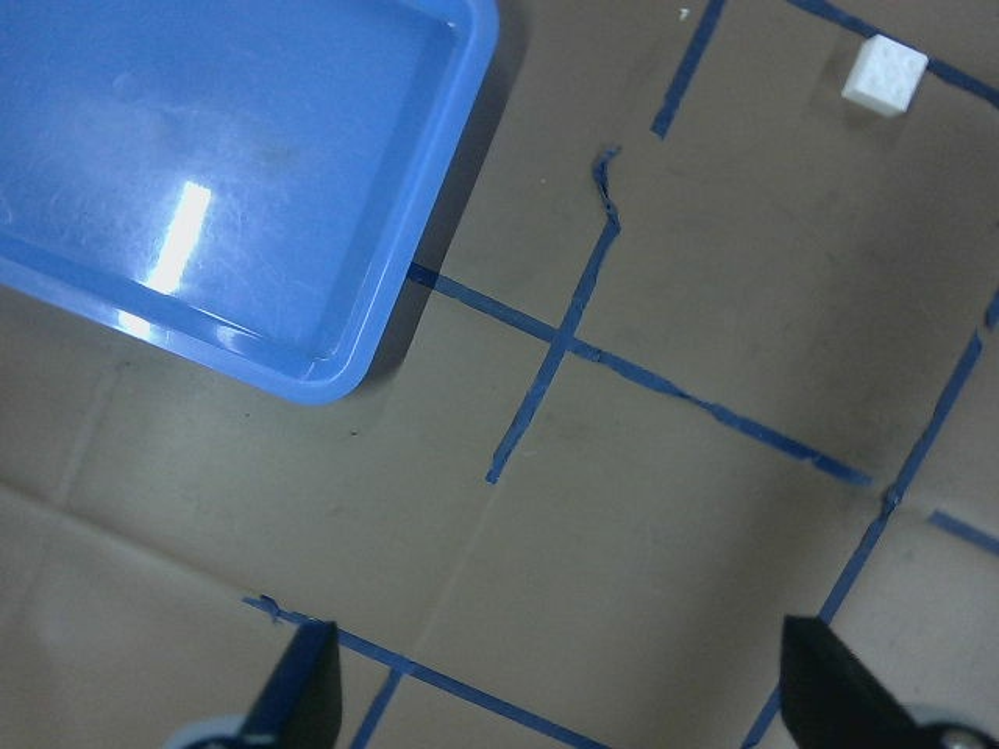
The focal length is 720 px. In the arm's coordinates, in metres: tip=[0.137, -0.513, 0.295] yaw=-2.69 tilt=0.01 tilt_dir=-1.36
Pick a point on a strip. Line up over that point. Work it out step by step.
Strip: at (706, 30)
Spot straight below the gripper: (522, 426)
Gap right in the picture ≈ 0.110 m
Gap up in the picture ≈ 0.237 m
Picture right, in the arm's axes = (cos(yaw), sin(yaw)) = (cos(-2.69), sin(-2.69)) = (-0.900, -0.436)
Picture up, in the arm's axes = (-sin(yaw), cos(yaw)) = (0.436, -0.900)
Move = gap right · picture right + gap up · picture up = 0.110 · (-0.900, -0.436) + 0.237 · (0.436, -0.900) = (0.004, -0.261) m
Goal = tip + move = (0.137, -0.513) + (0.004, -0.261) = (0.141, -0.774) m
Length of the move = √(0.004² + (-0.261)²) = 0.261 m
Lined up before moving (within 0.02 m)? 0.261 ≥ 0.02, so no
